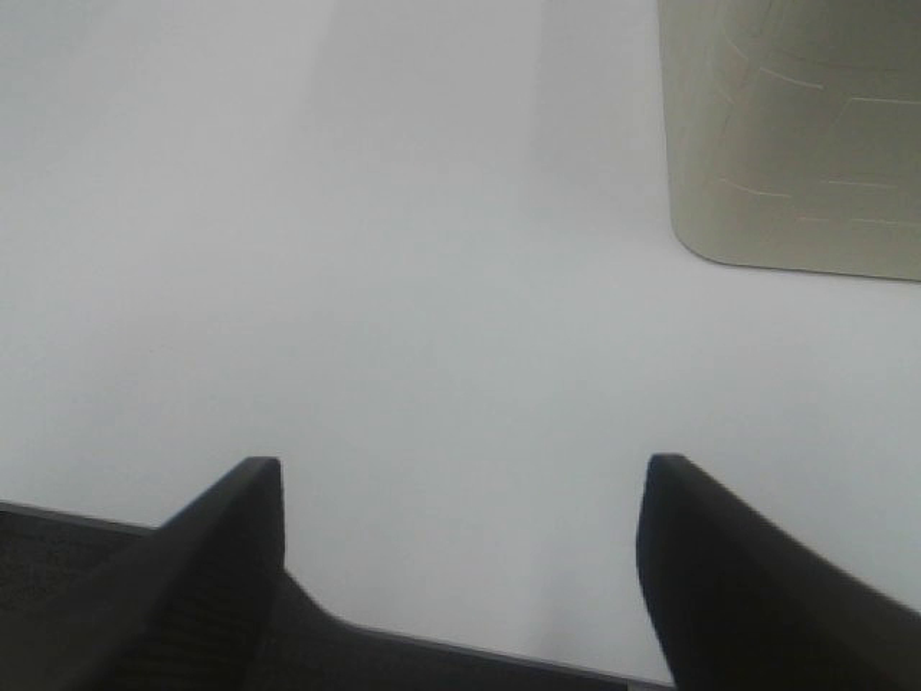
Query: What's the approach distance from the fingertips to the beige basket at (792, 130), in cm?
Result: 22.2 cm.
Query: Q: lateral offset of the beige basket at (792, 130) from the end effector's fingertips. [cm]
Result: Right 15.0 cm.
